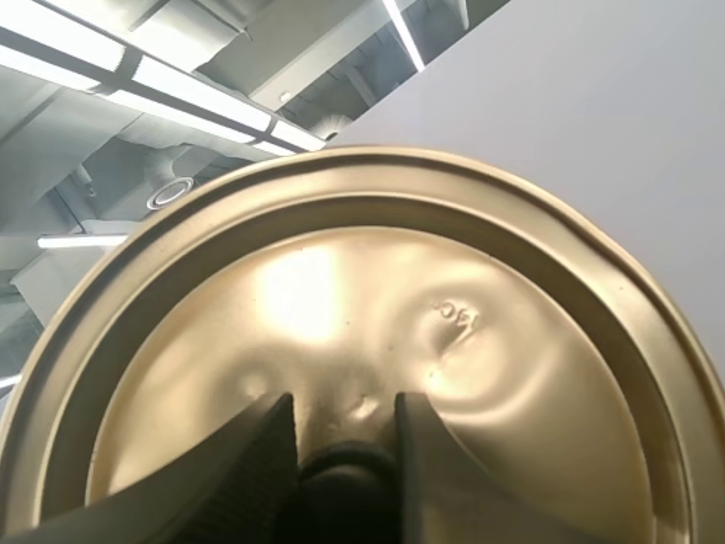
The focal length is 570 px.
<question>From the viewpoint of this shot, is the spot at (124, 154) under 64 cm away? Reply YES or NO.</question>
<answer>NO.</answer>
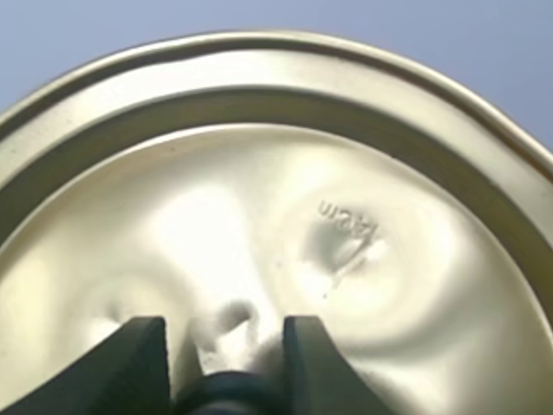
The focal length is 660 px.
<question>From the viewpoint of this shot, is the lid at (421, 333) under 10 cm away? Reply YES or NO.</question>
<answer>NO.</answer>
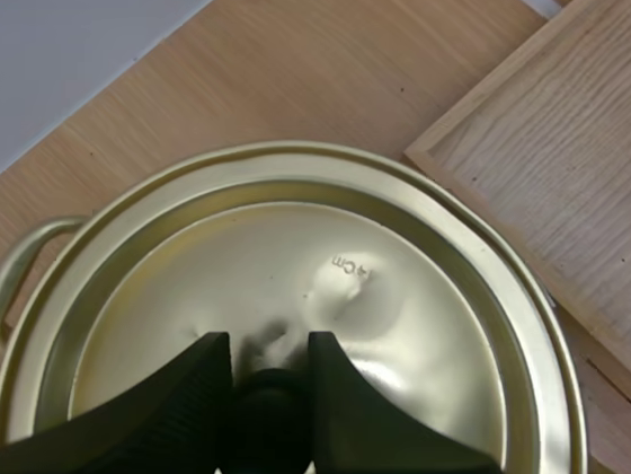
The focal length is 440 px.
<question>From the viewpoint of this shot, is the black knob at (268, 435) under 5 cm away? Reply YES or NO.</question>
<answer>NO.</answer>
